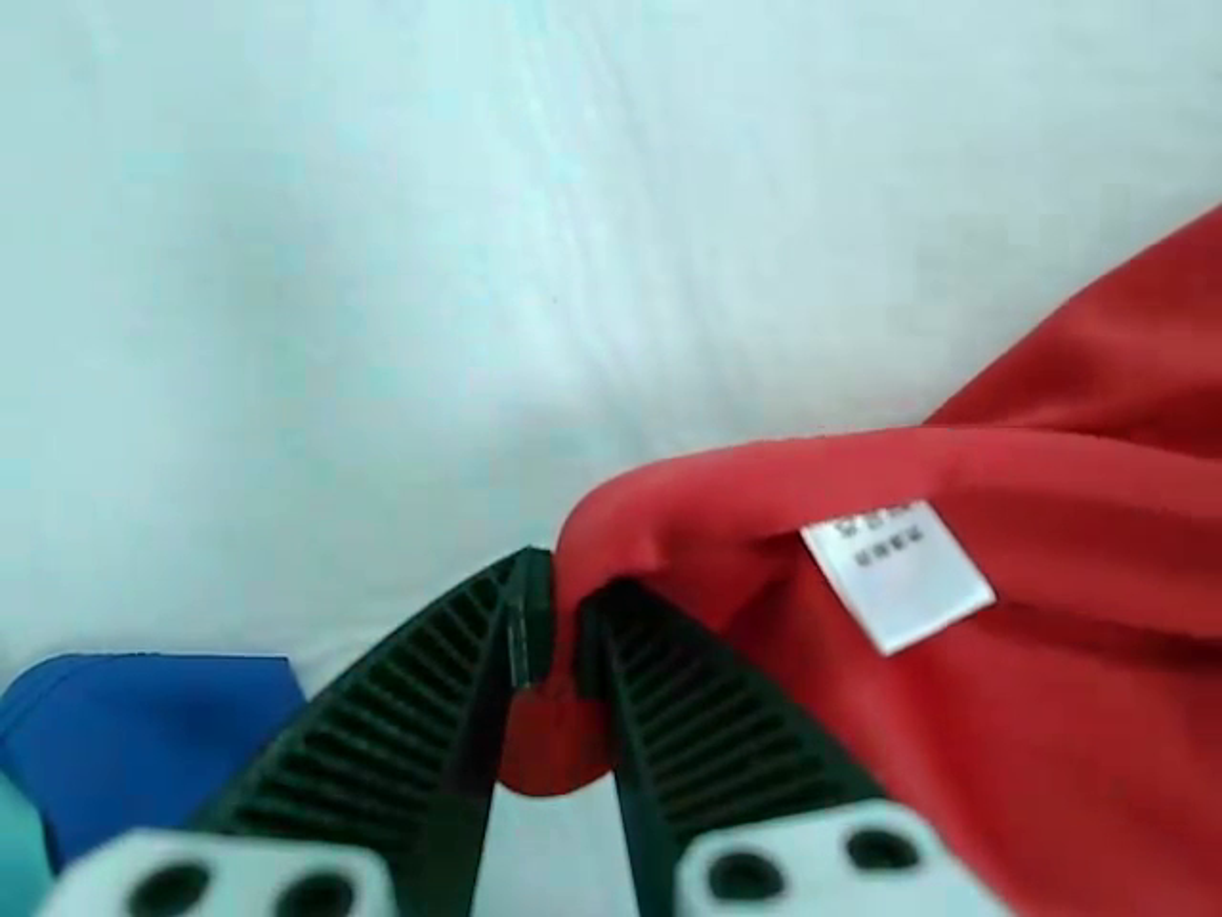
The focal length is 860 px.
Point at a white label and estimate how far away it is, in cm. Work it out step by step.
Position in the image: (896, 574)
Edges: (865, 515), (939, 631)
Span in pixels = √((939 - 865)² + (631 - 515)²) = 138 px
True span ≈ 2.2 cm
Distance from the camera = focal length × true span / span in pixels = 860 × 2.2 / 138 = 13.7 cm
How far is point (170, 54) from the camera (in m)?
0.192
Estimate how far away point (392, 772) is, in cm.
8.7
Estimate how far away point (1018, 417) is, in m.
0.135
